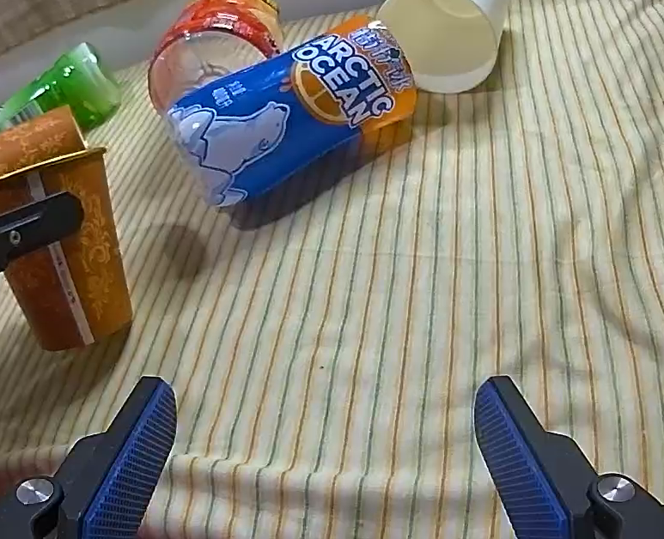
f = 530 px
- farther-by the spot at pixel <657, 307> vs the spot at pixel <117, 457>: 9.8 centimetres
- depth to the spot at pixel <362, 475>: 17.7 centimetres
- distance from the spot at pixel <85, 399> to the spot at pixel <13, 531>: 18.6 centimetres
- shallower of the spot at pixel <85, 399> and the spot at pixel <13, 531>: The spot at pixel <13, 531>
